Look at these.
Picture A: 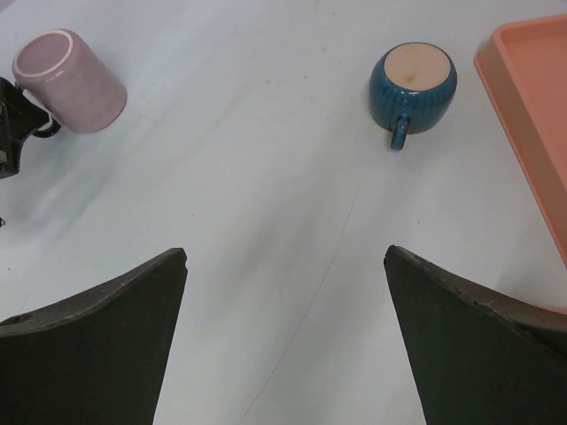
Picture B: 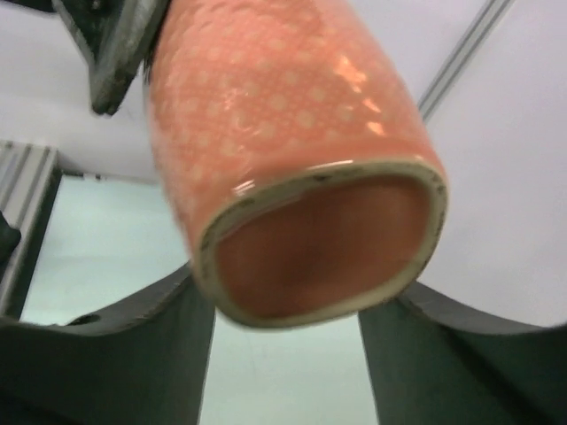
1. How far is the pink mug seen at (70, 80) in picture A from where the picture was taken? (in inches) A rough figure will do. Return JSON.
{"answer_in": 14}
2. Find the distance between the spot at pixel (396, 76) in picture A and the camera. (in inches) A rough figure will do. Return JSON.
{"answer_in": 13}
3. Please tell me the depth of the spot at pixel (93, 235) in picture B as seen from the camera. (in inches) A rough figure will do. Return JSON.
{"answer_in": 23}
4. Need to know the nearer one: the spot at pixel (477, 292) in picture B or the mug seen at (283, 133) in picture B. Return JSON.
{"answer": "mug seen at (283, 133) in picture B"}
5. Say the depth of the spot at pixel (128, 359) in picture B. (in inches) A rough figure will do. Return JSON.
{"answer_in": 3}
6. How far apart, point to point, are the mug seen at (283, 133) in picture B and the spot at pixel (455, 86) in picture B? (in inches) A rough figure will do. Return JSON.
{"answer_in": 30}
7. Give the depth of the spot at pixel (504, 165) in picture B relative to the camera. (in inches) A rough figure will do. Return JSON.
{"answer_in": 23}
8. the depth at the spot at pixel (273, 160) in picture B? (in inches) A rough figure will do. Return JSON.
{"answer_in": 2}
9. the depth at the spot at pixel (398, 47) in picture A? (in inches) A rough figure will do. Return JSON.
{"answer_in": 14}
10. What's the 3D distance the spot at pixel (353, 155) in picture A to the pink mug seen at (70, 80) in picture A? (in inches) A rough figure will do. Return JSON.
{"answer_in": 12}
